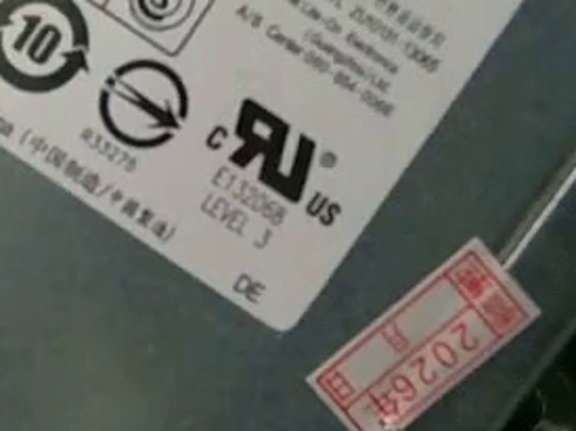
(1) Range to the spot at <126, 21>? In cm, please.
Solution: 5.4 cm
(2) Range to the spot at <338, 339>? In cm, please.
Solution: 5.8 cm
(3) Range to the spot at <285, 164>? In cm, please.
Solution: 5.7 cm
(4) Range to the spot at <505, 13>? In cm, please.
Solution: 5.8 cm
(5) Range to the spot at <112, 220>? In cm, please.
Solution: 5.5 cm
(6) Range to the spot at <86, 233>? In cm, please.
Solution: 5.5 cm
